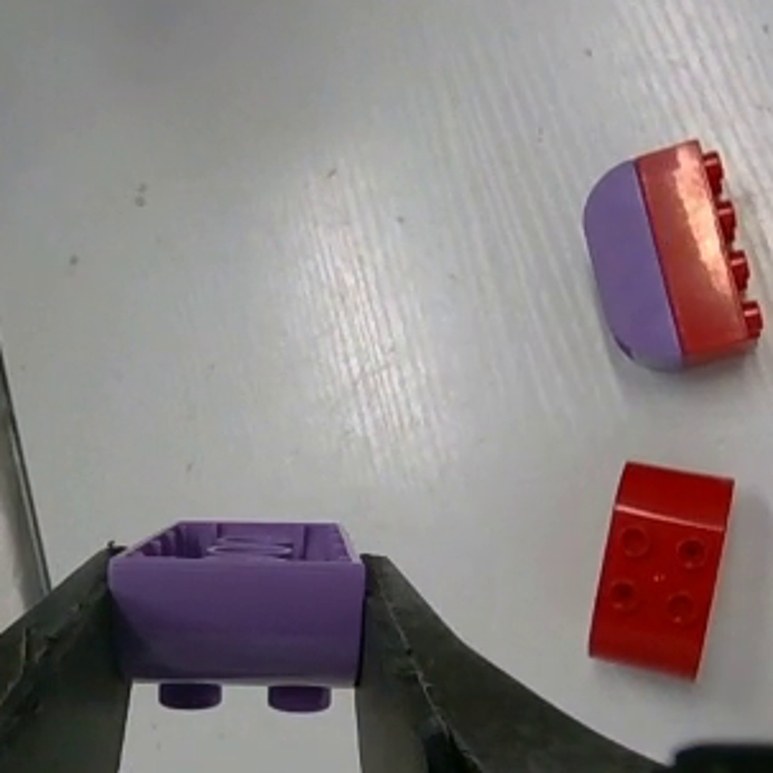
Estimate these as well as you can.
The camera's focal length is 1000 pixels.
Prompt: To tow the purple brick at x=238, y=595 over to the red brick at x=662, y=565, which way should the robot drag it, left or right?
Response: right

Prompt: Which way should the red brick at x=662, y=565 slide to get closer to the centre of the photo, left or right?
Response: left

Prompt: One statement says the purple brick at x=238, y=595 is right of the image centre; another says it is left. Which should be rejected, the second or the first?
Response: the first

